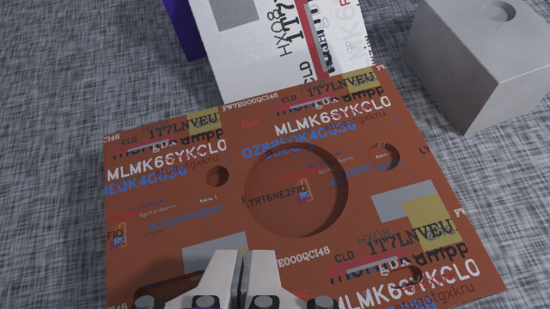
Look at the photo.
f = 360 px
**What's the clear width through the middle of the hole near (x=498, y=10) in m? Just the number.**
0.018

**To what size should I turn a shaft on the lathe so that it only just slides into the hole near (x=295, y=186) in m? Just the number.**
0.047

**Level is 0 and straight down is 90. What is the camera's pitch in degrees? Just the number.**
60

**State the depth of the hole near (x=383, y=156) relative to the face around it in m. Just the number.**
0.004

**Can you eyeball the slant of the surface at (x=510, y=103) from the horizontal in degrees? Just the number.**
90

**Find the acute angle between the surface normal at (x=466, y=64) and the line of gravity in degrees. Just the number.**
90

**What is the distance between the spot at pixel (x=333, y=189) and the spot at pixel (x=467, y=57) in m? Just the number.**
0.107

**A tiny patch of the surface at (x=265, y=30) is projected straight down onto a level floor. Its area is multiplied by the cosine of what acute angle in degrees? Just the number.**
39

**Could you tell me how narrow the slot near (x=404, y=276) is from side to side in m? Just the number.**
0.007

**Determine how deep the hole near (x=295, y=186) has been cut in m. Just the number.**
0.006

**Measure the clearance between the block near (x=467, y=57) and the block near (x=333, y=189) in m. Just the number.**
0.045

